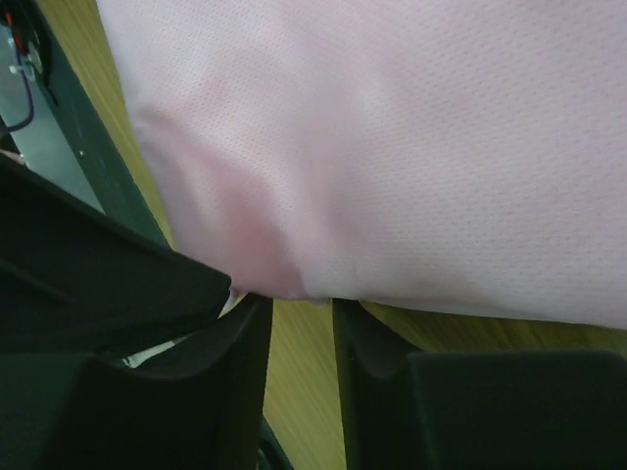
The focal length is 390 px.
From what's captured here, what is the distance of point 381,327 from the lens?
3.76 inches

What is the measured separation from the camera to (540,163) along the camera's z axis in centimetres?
7.2

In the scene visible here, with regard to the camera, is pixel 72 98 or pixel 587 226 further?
pixel 72 98

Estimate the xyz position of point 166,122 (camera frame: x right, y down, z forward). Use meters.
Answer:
(-0.049, -0.037, 0.125)

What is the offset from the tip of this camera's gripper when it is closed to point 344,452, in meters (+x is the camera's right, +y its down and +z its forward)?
(0.022, 0.102, 0.066)

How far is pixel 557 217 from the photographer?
2.97 inches

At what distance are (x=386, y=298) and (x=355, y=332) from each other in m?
0.023

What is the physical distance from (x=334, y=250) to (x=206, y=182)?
49 mm

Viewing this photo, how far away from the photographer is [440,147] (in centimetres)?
8.1

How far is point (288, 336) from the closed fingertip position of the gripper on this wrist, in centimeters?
7.4

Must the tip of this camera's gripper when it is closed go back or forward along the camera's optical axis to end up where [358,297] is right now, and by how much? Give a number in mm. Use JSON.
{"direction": "back", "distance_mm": 32}

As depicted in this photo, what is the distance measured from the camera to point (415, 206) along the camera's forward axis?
8.8 cm

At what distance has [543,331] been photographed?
0.338 ft

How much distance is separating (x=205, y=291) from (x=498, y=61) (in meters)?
0.083

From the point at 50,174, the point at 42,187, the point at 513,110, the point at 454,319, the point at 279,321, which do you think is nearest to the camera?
the point at 513,110

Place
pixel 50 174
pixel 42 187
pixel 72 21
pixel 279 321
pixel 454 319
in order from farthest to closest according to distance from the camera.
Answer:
pixel 50 174 > pixel 72 21 > pixel 279 321 > pixel 454 319 > pixel 42 187

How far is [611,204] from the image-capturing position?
0.070 m

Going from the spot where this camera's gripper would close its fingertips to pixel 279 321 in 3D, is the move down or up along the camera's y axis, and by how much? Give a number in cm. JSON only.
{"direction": "down", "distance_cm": 2.7}

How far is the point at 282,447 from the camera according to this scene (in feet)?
0.939

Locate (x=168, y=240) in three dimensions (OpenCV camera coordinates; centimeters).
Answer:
(-11.8, 0.3, 30.7)

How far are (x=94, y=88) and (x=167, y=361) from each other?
31.0 centimetres

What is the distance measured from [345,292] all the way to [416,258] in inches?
1.13

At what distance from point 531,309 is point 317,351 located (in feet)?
0.414

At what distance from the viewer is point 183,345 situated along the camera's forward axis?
8.6cm

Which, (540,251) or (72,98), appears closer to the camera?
(540,251)

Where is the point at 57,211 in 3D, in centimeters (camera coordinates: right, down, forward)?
(-6.8, -0.7, 10.1)
